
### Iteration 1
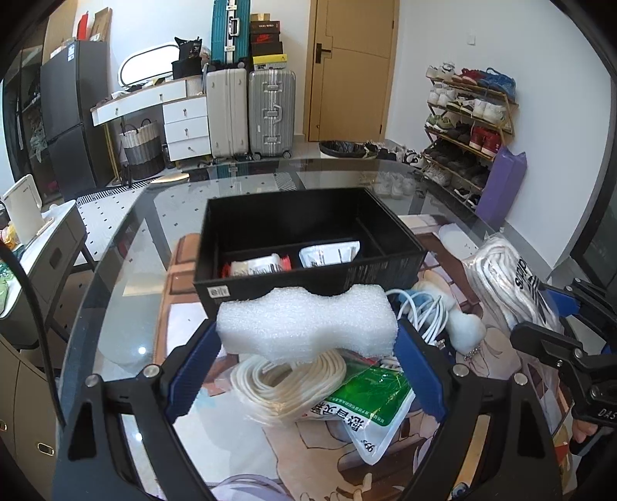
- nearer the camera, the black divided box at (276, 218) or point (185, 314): point (185, 314)

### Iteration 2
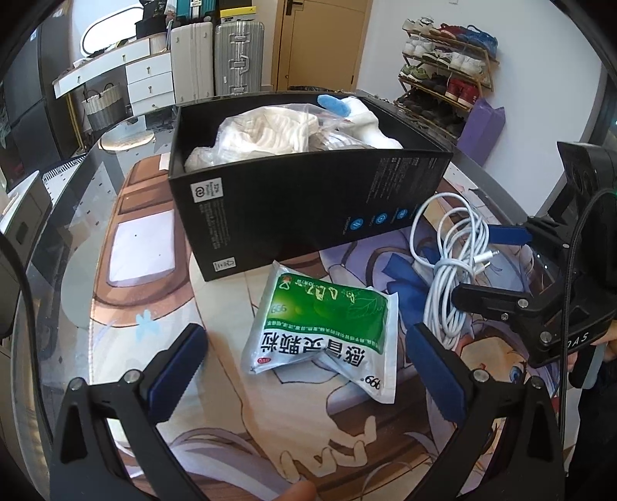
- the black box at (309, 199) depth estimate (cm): 12.0
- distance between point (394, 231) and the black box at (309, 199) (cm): 9.5
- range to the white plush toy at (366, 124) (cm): 17.7

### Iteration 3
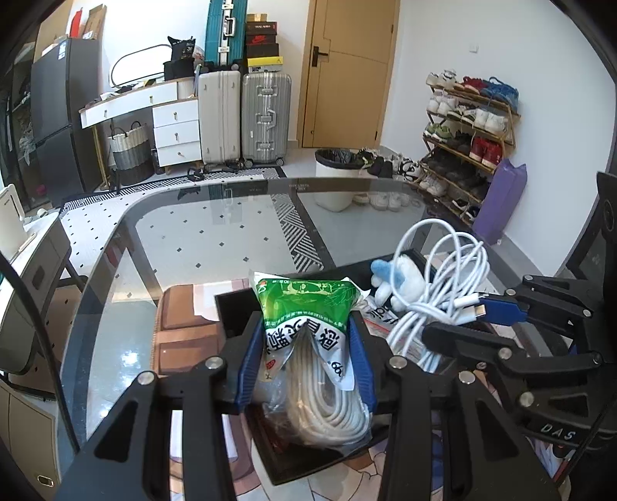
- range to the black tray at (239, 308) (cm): 15.3
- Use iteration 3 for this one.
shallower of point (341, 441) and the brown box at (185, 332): point (341, 441)
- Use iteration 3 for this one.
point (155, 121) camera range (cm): 123.4
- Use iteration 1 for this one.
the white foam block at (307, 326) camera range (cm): 10.9
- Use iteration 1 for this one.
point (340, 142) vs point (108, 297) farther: point (340, 142)
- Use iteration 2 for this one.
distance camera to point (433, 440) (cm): 8.7
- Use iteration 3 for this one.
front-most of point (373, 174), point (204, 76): point (204, 76)
